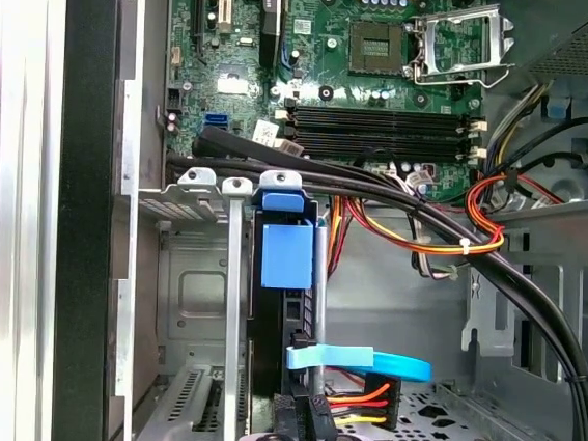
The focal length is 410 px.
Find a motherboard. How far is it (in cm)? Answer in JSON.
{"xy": [308, 72], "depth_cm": 31.2}
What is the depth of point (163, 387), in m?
0.300
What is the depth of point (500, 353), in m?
0.277
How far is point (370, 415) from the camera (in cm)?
17.7
